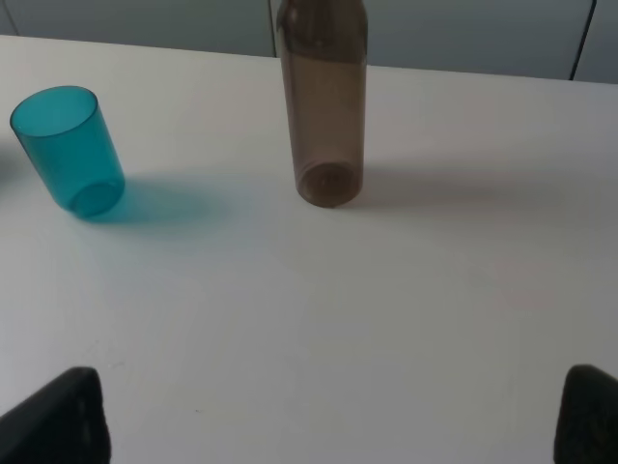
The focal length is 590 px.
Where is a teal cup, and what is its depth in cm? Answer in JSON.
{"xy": [70, 148], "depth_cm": 46.2}
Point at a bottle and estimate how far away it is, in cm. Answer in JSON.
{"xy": [323, 101], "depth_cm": 42.9}
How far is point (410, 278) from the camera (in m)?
0.449
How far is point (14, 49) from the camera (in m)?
0.689
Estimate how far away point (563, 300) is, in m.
0.429
